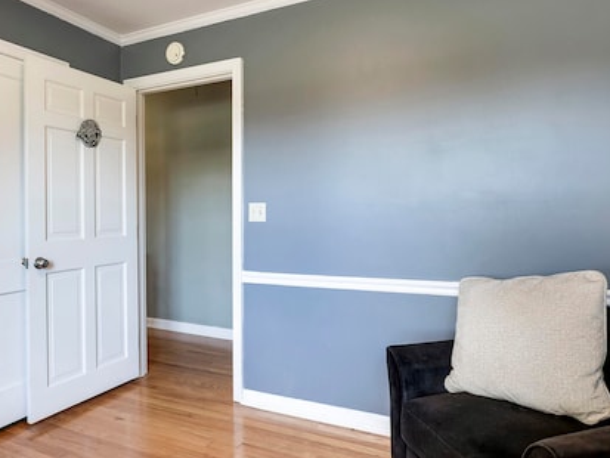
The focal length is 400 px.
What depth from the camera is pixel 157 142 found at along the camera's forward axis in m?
4.06

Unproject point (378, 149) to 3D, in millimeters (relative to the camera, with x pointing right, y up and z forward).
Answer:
(391, 437, 2239)

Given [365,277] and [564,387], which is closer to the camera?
[564,387]

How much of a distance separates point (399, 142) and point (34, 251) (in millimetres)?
2115

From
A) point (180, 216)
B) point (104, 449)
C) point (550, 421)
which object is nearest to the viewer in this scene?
point (550, 421)

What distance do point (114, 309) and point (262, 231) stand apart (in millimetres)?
1182

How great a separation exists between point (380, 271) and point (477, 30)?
4.30ft

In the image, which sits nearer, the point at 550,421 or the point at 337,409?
the point at 550,421

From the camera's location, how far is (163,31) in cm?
266

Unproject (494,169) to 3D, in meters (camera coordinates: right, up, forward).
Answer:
(0.91, 0.30, 2.08)

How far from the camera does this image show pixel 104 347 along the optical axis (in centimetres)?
261

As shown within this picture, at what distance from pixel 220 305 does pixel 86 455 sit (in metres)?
2.02

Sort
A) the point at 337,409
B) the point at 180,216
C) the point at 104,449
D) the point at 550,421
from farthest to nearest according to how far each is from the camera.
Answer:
1. the point at 180,216
2. the point at 337,409
3. the point at 104,449
4. the point at 550,421

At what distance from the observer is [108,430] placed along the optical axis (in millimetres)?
2192

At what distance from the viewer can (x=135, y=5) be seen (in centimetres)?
234

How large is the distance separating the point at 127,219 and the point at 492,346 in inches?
90.3

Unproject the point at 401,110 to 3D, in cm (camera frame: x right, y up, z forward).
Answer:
(50, 64, 219)

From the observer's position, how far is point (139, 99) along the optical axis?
2.83m

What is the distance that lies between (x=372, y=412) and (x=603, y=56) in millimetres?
2048

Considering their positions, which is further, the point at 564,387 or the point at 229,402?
the point at 229,402

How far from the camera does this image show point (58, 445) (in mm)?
2031

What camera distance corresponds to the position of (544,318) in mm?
1581

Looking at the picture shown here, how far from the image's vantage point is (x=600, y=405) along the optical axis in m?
1.50
